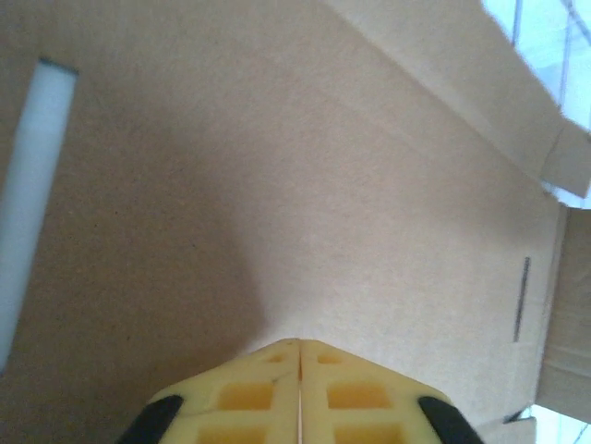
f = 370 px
Prompt: Determine whether the point at (232, 404) is positioned farther from the camera than the point at (510, 266). Reply YES or NO.
Response: NO.

Prompt: How much further from the lens than the point at (66, 244) is the point at (477, 45)? Don't use digits.
Response: Eleven centimetres.

Prompt: How far apart are the point at (66, 244) and the point at (477, 45) in real space, point to point? Don't use digits.
Response: Nineteen centimetres.

Prompt: What is the depth value of the point at (288, 137)? Don't use digits.
Response: Eleven centimetres.

Prompt: What's the depth to the point at (124, 210)? Don't use digits.
Response: Eight centimetres.

Prompt: Can you measure the point at (488, 180) to the point at (510, 266)? Don't use digits.
Response: Seven centimetres.

Prompt: Depth of the point at (488, 180) from the viewer? Don't use digits.
Response: Twenty centimetres.

